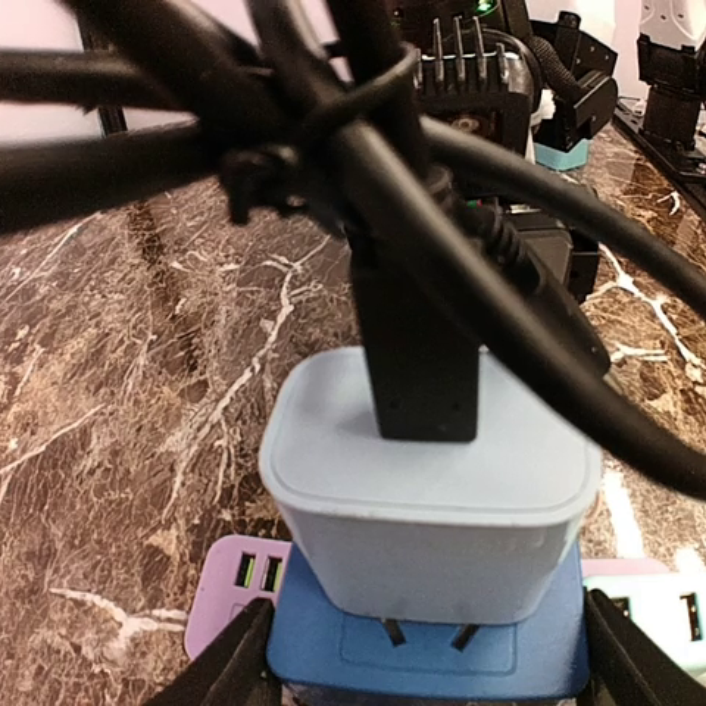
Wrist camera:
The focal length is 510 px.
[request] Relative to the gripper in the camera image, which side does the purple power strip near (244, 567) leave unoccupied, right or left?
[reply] Right.
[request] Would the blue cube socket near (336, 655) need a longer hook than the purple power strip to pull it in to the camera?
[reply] No.
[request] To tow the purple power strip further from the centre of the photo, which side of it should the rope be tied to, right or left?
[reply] Left.
